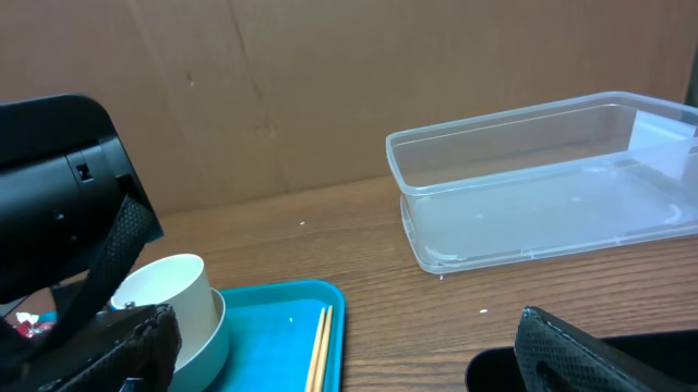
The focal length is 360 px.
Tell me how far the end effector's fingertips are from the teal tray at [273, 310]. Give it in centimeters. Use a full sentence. The teal tray at [273, 310] lies roughly 30.2 centimeters from the fingertips.
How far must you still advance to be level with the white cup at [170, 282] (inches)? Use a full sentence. Looking down the gripper's axis, the fingertips are behind the white cup at [170, 282] by 7.0 inches.
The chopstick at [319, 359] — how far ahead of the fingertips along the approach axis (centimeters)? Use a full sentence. The along-axis distance from the fingertips to the chopstick at [319, 359] works out to 14.2 centimeters.
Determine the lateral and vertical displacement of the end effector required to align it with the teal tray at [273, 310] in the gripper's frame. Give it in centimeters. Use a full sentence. The alignment correction needed for the teal tray at [273, 310] in the gripper's frame is 7.8 centimeters to the left and 19.6 centimeters down.
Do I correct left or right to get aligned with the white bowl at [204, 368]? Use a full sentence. Compared with the jaws, the white bowl at [204, 368] is off to the left.
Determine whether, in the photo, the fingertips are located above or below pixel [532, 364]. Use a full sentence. The fingertips appear above pixel [532, 364] in the photo.
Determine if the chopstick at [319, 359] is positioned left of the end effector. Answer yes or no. yes
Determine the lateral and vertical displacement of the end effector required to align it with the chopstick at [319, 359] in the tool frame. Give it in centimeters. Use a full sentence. The sideways and vertical offset from the gripper's axis to the chopstick at [319, 359] is 2.4 centimeters to the left and 18.1 centimeters down.
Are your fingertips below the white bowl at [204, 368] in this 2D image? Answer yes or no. No.
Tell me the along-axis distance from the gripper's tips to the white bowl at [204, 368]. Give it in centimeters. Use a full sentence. The gripper's remaining advance to be level with the white bowl at [204, 368] is 13.2 centimeters.
